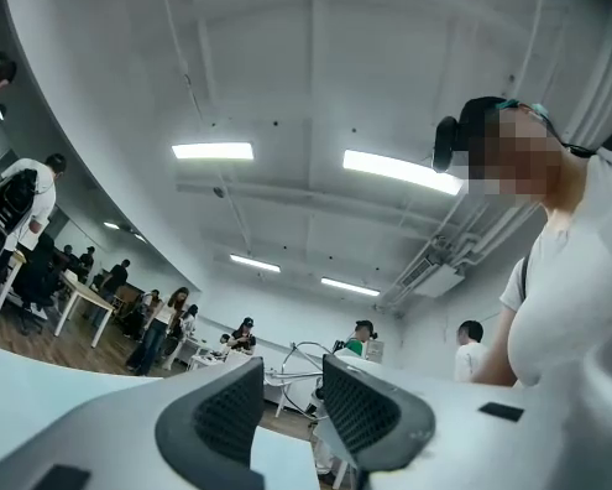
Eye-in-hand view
Compare the depth of the point at x=205, y=248 and the point at x=208, y=209; which is closer to the camera? Answer in a sentence.
Between the point at x=205, y=248 and the point at x=208, y=209, the one more in the foreground is the point at x=208, y=209.
I need to know: is the point at x=380, y=275 nearer the camera than the point at x=396, y=256 is? Answer yes or no.
no
Is the point at x=456, y=282 in excess of 1m from the lens? Answer yes or no.
yes
farther from camera: the point at x=282, y=193 than the point at x=176, y=280? Answer yes or no.
no
